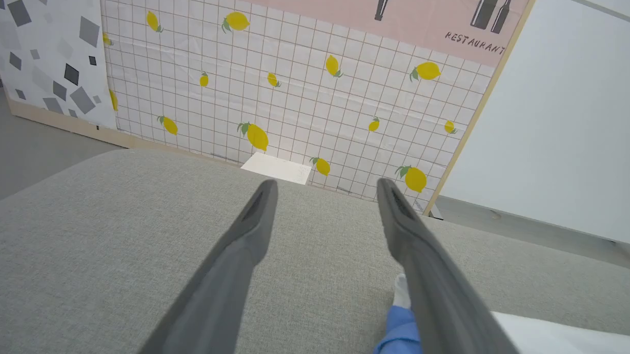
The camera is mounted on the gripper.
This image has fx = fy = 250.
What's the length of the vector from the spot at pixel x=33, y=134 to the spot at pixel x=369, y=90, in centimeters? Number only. 138.1
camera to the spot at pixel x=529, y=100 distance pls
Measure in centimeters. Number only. 91.3
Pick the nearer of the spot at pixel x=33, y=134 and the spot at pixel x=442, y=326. spot at pixel x=442, y=326
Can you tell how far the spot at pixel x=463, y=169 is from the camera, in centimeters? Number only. 107.6
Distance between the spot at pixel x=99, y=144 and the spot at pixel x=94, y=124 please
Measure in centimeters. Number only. 8.7
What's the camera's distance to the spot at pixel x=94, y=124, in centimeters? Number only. 102.2
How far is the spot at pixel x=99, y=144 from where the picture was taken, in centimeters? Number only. 104.7
